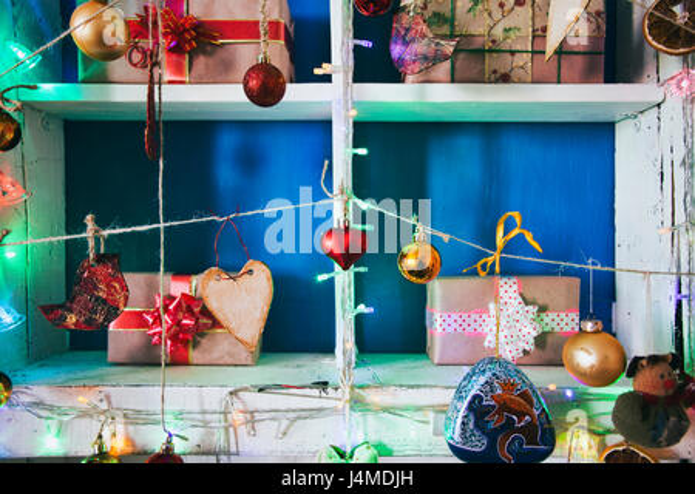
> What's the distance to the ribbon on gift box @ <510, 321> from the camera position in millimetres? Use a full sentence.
The camera is separated from the ribbon on gift box @ <510, 321> by 693mm.
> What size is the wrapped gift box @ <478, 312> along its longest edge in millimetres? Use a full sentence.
The estimate for the length of the wrapped gift box @ <478, 312> is 170mm.
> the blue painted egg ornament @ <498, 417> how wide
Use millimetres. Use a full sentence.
The span of the blue painted egg ornament @ <498, 417> from edge to edge is 94mm.
